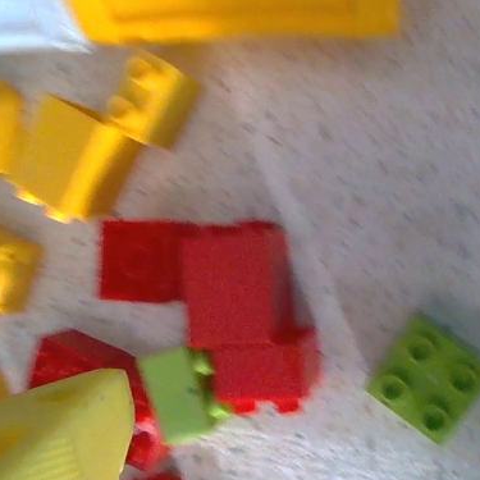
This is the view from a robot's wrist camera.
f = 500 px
<question>A bar sliding in from the right side of the image would reach which one last, the green brick at (x=429, y=378) or the red bricks?</question>
<answer>The red bricks</answer>
<question>Which way would you flick the red bricks, left or right from the camera's view, to shrink its gap to the green brick at (x=429, y=378)?</question>
<answer>Right</answer>
<question>If y coordinates were measured upward from the bottom edge of the photo, which of the green brick at (x=429, y=378) or the red bricks would have the smaller y?</question>
<answer>The green brick</answer>
